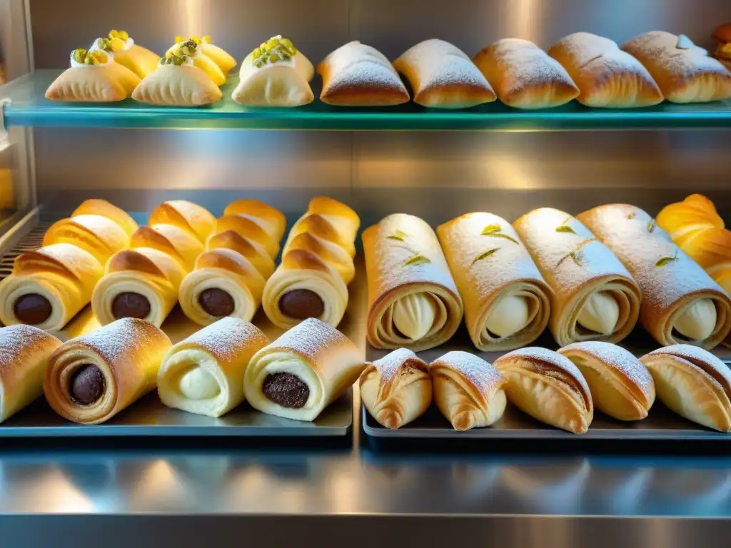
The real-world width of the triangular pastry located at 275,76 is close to 6cm.
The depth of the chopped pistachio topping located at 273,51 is 98cm.
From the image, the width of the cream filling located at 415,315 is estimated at 3cm.
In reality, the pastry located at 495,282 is 6cm wide.
